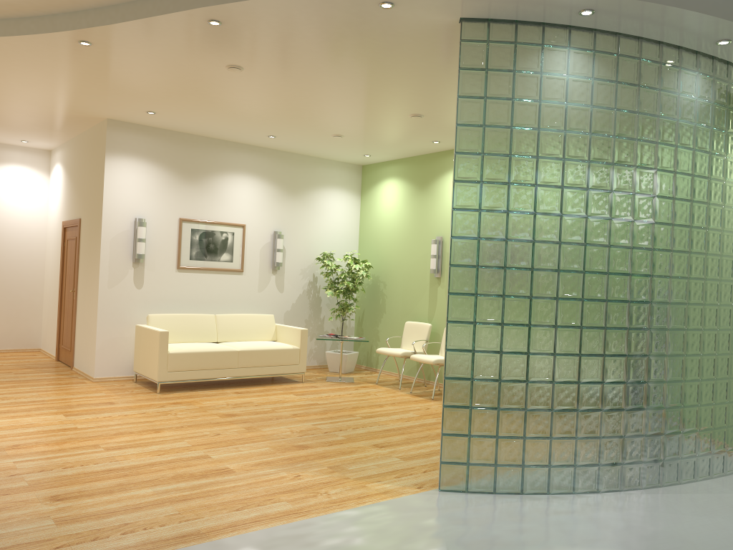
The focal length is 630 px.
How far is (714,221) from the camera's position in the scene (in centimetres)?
506

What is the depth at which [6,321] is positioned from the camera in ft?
33.6

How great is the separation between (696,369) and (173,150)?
6791mm

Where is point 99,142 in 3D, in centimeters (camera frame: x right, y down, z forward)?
(-348, -173, 829)

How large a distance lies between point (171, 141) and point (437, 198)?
3.77m

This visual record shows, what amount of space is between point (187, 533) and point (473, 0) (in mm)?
3744

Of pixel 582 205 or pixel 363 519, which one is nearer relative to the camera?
pixel 363 519

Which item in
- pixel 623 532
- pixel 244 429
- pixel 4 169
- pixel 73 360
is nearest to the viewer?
pixel 623 532

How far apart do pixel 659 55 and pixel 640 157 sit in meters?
0.79

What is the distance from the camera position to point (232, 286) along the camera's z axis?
9.19 m

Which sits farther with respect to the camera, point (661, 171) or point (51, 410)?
point (51, 410)

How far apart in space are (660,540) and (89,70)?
6.14 metres

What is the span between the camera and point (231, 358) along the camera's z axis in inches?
317

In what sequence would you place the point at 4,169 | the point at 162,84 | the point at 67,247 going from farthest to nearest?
the point at 4,169
the point at 67,247
the point at 162,84

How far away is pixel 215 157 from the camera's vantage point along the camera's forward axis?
898cm

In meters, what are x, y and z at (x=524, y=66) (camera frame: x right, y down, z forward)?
(1.12, -1.48, 4.51)

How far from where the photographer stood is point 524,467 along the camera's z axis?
450cm

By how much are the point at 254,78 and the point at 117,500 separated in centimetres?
396

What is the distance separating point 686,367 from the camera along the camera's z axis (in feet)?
16.2

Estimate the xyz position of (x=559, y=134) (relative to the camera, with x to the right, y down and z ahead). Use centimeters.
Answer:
(138, -100, 454)

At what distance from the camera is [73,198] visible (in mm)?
9271

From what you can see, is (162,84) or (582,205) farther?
(162,84)

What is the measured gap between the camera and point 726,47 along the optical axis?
189 inches
